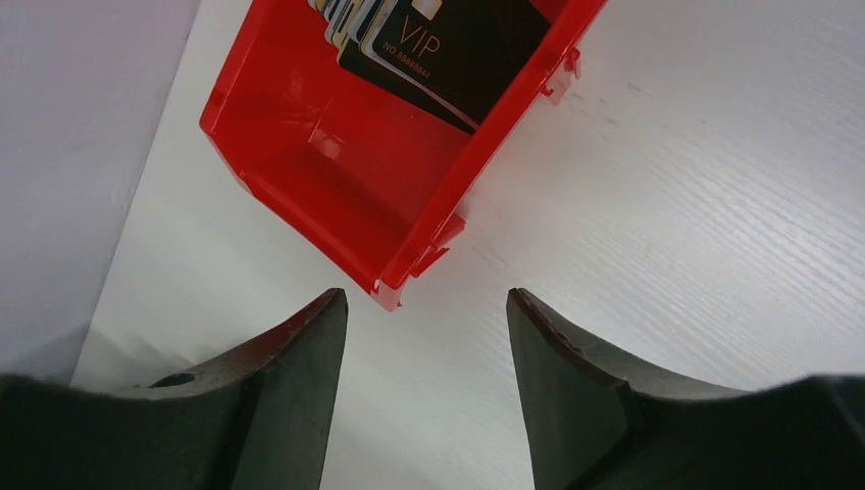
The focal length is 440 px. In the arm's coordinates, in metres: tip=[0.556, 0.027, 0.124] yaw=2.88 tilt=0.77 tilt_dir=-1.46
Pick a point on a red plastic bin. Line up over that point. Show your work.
Red plastic bin: pixel (358, 167)
Spot straight below the gripper: (494, 242)
Error right in the picture ~ -0.085 m
Error up in the picture ~ 0.042 m
Picture right, in the arm's axes = (cos(yaw), sin(yaw)) = (cos(2.88), sin(2.88)) = (-0.966, 0.259)
Picture up, in the arm's axes = (-sin(yaw), cos(yaw)) = (-0.259, -0.966)
Move = error right * picture right + error up * picture up = -0.085 * (-0.966, 0.259) + 0.042 * (-0.259, -0.966) = (0.071, -0.063) m
New position = tip + move = (0.556, 0.027) + (0.071, -0.063) = (0.627, -0.036) m
Length of the move = sqrt(0.071**2 + (-0.063)**2) = 0.095 m
Lined up before moving (within 0.02 m)? 0.095 >= 0.02, so no
